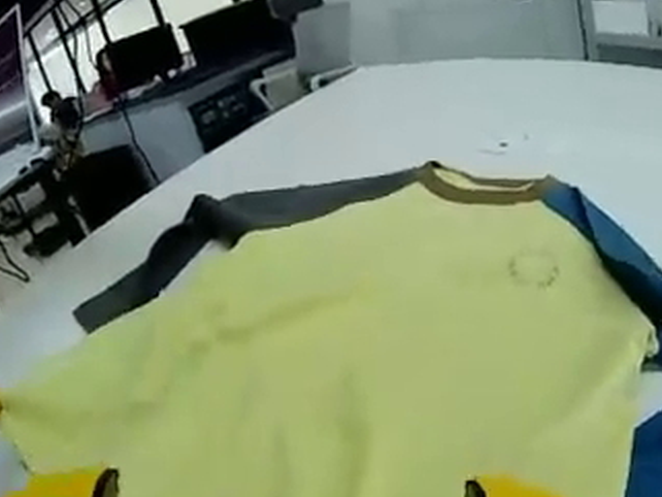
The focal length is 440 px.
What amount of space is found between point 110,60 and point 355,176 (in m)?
2.639

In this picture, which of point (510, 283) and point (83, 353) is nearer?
point (510, 283)

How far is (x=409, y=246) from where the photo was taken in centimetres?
32.6

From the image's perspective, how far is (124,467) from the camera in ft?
0.668

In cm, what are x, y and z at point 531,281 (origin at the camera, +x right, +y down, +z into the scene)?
(13.1, 1.9, 26.2)

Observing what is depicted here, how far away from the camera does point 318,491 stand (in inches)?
6.91

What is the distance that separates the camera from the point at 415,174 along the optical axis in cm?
42.1

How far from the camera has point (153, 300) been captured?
0.354 metres

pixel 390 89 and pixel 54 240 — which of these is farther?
pixel 54 240

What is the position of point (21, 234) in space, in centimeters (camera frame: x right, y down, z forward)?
(-292.6, -19.6, 339.3)

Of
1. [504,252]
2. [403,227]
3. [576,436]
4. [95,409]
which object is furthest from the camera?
[403,227]

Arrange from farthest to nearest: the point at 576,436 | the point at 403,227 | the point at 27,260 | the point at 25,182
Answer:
the point at 27,260 > the point at 25,182 > the point at 403,227 > the point at 576,436

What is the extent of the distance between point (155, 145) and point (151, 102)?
25.9 centimetres

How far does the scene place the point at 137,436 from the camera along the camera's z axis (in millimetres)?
222

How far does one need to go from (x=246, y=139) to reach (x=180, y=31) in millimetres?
3676

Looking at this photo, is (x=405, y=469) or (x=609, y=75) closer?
(x=405, y=469)

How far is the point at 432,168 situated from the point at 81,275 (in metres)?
0.401

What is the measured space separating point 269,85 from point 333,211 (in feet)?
6.803

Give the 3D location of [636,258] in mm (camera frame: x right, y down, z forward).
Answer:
(210, 2, 245)

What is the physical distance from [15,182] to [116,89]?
2403 mm

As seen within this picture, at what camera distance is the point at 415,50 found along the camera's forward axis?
109.9cm

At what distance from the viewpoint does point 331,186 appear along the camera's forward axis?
45.6cm

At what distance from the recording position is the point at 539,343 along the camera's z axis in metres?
0.219
